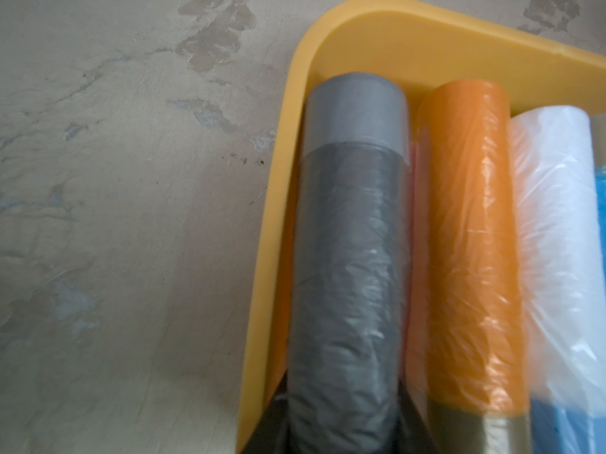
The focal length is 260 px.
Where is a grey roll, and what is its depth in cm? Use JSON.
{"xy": [357, 423], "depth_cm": 6.0}
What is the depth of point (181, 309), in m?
0.146
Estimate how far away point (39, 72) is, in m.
0.150
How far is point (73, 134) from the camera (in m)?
0.149
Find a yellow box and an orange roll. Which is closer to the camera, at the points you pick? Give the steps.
Yellow box: pixel (413, 42), depth ~ 12.8 cm
Orange roll: pixel (465, 361), depth ~ 9.1 cm
Comparison: 9.1 < 12.8
Closer to the camera: orange roll
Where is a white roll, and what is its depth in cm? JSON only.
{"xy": [563, 280], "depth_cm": 10.5}
